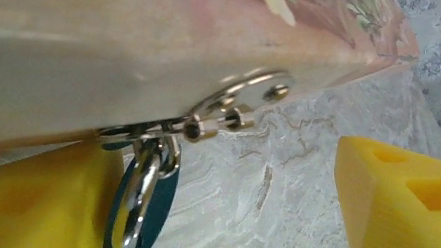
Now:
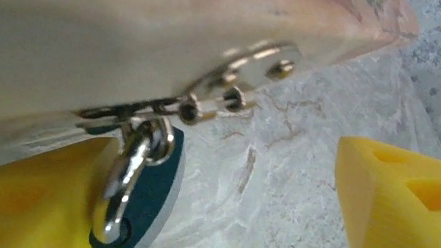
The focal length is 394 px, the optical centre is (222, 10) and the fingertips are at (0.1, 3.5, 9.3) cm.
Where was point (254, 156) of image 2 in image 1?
[270, 174]
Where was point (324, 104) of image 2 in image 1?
[336, 121]
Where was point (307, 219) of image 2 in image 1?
[322, 234]
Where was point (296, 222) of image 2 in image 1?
[311, 237]
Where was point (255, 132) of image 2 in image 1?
[271, 150]
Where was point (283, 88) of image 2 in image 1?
[296, 107]
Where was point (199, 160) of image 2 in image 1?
[220, 178]
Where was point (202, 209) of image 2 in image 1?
[224, 225]
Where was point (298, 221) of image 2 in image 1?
[313, 236]
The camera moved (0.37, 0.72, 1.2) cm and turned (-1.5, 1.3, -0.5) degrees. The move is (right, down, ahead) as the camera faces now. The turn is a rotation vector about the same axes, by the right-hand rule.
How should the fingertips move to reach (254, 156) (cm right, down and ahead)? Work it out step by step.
Same point in image 1: (270, 174)
Lens distortion: small
Corrected for the turn = (270, 174) rotated by (1.5, -1.3, 0.5) degrees = (259, 162)
Shift in y = 162 - 156 = 6 px, too small to triangulate
Depth by eye ~ 17.9 cm
Right of the camera = (x - centre x) * depth / focal length = (254 - 222) * 17.9 / 394 = 1.5 cm
Down from the camera = (y - centre y) * depth / focal length = (156 - 10) * 17.9 / 394 = 6.6 cm
From the fingertips = (right, down, depth) - fingertips = (1.5, 6.6, 17.9) - (0.1, 3.5, 9.3) = (1.4, 3.1, 8.6) cm
Between the fingers? no
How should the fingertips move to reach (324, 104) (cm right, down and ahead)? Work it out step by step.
Same point in image 1: (336, 121)
Lens distortion: small
Corrected for the turn = (336, 121) rotated by (1.5, -1.3, 0.5) degrees = (325, 110)
Shift in y = 110 - 104 = 6 px, too small to triangulate
Depth by eye ~ 26.9 cm
Right of the camera = (x - centre x) * depth / focal length = (324 - 222) * 26.9 / 394 = 7.0 cm
Down from the camera = (y - centre y) * depth / focal length = (104 - 10) * 26.9 / 394 = 6.4 cm
From the fingertips = (right, down, depth) - fingertips = (7.0, 6.4, 26.9) - (0.1, 3.5, 9.3) = (6.9, 2.9, 17.6) cm
Between the fingers? no
